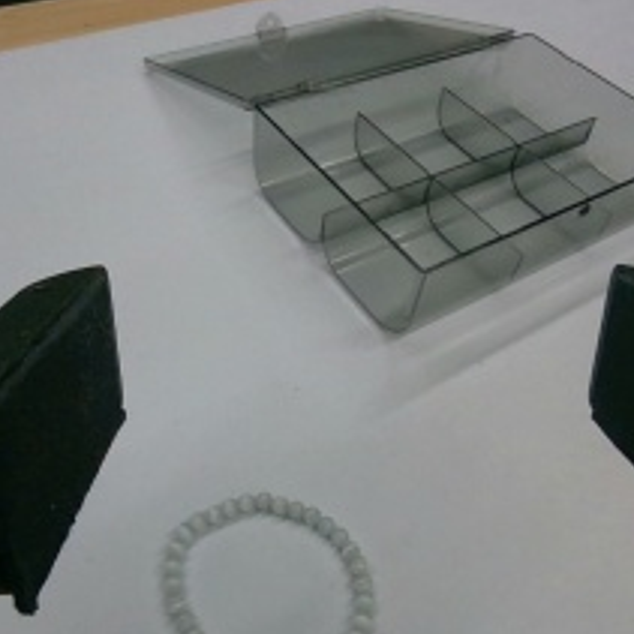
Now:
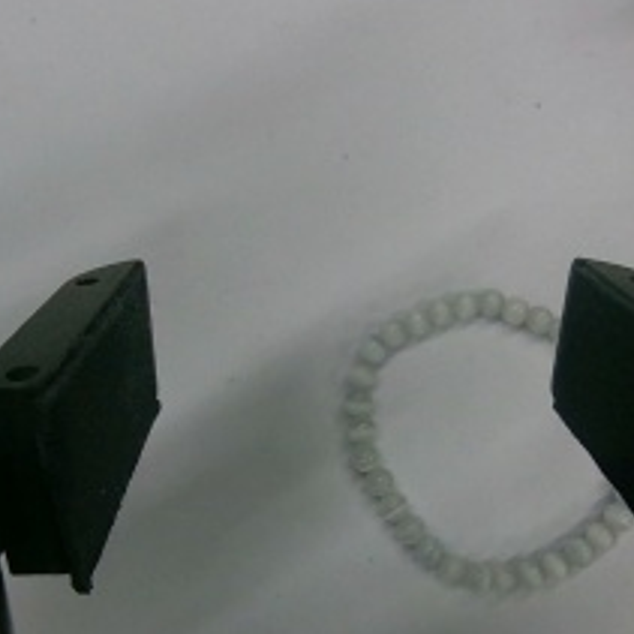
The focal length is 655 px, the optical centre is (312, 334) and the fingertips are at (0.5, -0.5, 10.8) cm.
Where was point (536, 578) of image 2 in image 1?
out of view
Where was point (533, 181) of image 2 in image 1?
[292, 428]
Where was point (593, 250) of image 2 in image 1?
[332, 467]
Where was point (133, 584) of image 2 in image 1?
out of view
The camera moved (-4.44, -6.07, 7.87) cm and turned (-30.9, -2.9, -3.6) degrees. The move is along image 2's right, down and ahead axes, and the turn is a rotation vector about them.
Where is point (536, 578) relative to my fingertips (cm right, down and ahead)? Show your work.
Same point in image 1: out of view, so can't triangulate
Depth ≈ 14.0 cm
Right of the camera = (x − centre x) × depth / focal length = (536 − 312) × 14.0 / 655 = 4.8 cm
Down from the camera = (y − centre y) × depth / focal length = (578 − 334) × 14.0 / 655 = 5.2 cm
From the fingertips = (right, down, depth) − fingertips = (4.8, 5.2, 14.0) − (0.5, -0.5, 10.8) = (4.3, 5.7, 3.2) cm
Between the fingers? no
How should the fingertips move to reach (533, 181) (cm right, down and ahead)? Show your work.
Same point in image 1: (292, 428)
Lens distortion: small
Corrected for the turn = (292, 428) rotated by (30.9, 2.9, 3.6) degrees = (331, 59)
Disparity in x = 331 − 533 = -202 px
Pixels from centre = 331 − 312 = 19 px
Depth = (focal length × move right − pixels from centre × move ahead) / disparity = (655 × (-4.44) − 19 × 7.87) / (-202) = (-2908.2 − 149.53) / (-202) = -3057.73 / (-202) = 15.1 cm
Right of the camera = (x − centre x) × depth / focal length = (533 − 312) × 15.1 / 655 = 5.1 cm
Down from the camera = (y − centre y) × depth / focal length = (181 − 334) × 15.1 / 655 = -3.5 cm
From the fingertips = (right, down, depth) − fingertips = (5.1, -3.5, 15.1) − (0.5, -0.5, 10.8) = (4.6, -3.0, 4.3) cm
Between the fingers? no
